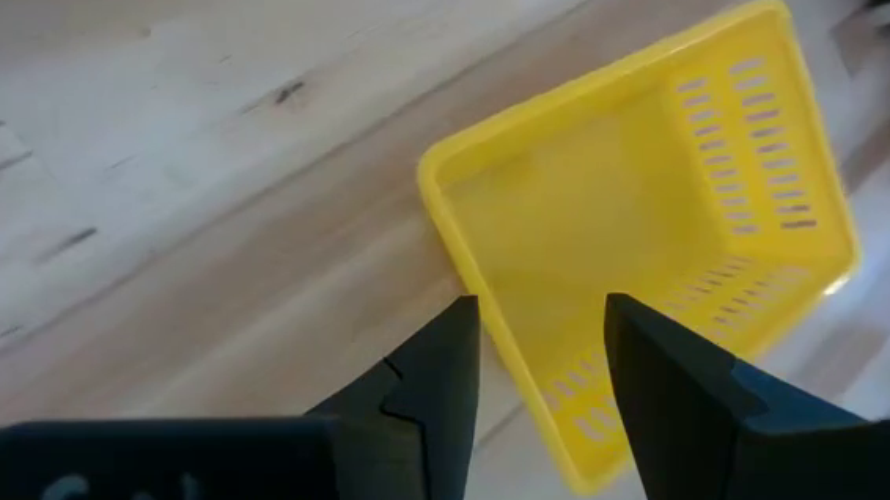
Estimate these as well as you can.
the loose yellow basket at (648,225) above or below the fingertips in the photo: Above.
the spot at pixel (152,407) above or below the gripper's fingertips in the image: Below.
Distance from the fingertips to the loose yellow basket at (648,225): 13.6 cm.
